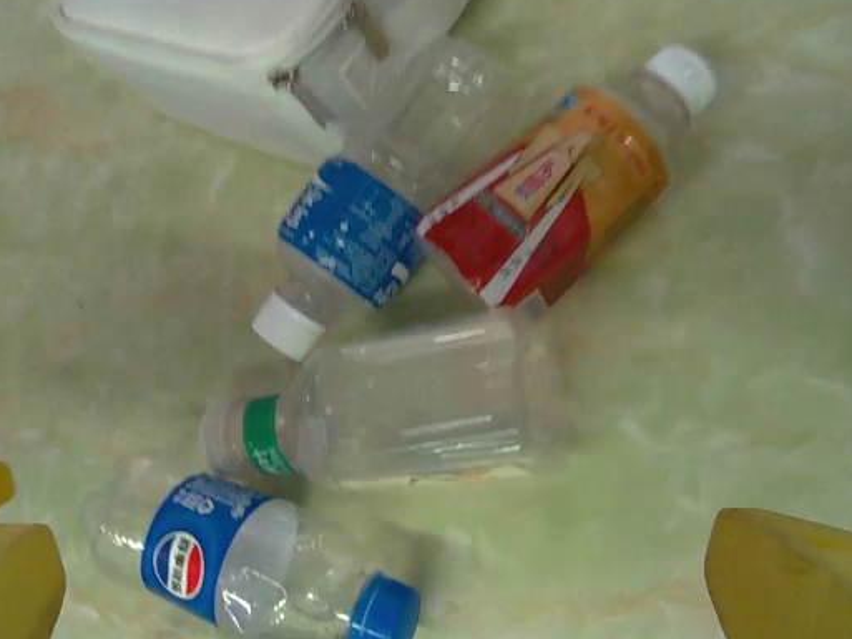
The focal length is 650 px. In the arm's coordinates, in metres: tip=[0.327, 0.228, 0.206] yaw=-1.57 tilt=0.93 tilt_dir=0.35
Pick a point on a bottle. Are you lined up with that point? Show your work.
Bottle: pixel (452, 395)
Going straight down, the gripper lands at: (592, 565)
Offset right in the picture ≈ -0.031 m
Offset up in the picture ≈ 0.058 m
Picture right, in the arm's axes = (cos(yaw), sin(yaw)) = (cos(-1.57), sin(-1.57)) = (0.001, -1.000)
Picture up, in the arm's axes = (-sin(yaw), cos(yaw)) = (1.000, 0.001)
Move = offset right × picture right + offset up × picture up = -0.031 × (0.001, -1.000) + 0.058 × (1.000, 0.001) = (0.058, 0.031) m
New position = tip + move = (0.327, 0.228) + (0.058, 0.031) = (0.385, 0.259) m
Length of the move = √(0.058² + 0.031²) = 0.066 m
Lined up (within 0.02 m)? 0.066 ≥ 0.02, so no
